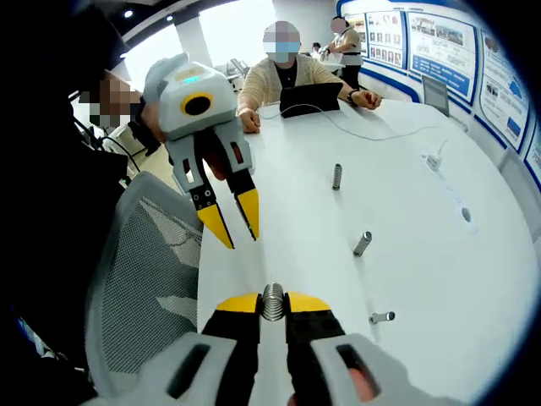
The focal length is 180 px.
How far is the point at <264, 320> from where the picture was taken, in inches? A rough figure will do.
The camera is separated from the point at <264, 320> by 8 in.

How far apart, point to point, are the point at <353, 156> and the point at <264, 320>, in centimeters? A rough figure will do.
The real-world distance between the point at <353, 156> and the point at <264, 320> is approximately 39 cm.

